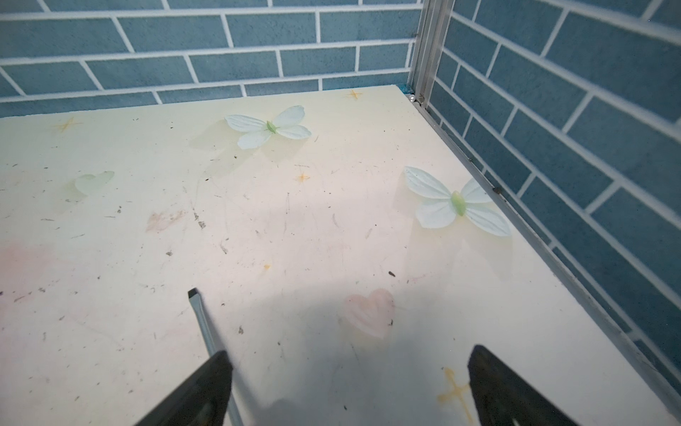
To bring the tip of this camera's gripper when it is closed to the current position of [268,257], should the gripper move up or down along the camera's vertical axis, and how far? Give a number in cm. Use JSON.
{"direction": "up", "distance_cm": 2.4}

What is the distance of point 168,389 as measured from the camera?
0.457ft

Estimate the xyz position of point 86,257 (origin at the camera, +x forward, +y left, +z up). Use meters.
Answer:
(0.190, 0.206, -0.025)

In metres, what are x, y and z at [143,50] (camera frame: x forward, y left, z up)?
(0.322, 0.272, 0.216)

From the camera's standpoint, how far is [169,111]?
1.080 ft

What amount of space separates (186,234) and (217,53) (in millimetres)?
277

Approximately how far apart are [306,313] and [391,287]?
65 millimetres

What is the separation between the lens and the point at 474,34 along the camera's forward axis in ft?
1.037

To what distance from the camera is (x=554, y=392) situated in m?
0.145

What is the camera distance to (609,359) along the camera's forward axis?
0.519 feet

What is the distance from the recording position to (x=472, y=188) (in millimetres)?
254

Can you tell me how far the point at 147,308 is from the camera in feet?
0.548

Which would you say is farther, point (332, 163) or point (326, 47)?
point (326, 47)

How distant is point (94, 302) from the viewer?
0.169m

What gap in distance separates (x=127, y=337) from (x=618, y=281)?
38.4cm

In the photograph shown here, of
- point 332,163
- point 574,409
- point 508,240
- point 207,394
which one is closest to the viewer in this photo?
point 207,394

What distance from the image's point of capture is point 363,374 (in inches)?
5.81

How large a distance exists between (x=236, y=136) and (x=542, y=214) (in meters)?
0.367

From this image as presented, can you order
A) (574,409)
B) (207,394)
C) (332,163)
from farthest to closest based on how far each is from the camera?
(332,163) > (574,409) > (207,394)

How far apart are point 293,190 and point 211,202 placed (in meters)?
0.078

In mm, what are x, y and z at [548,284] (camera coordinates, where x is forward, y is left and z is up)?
(190, -160, -45)

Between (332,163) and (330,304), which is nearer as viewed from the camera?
(330,304)

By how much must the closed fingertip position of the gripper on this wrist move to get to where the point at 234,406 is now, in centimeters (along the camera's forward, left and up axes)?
(4.1, 6.3, -4.6)

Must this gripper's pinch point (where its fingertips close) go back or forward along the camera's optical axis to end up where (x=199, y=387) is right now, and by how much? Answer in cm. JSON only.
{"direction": "back", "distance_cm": 2.0}

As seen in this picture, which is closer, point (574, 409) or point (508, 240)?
point (574, 409)

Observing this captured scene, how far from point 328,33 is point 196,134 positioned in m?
0.235

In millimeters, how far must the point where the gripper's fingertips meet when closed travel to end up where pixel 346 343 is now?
68
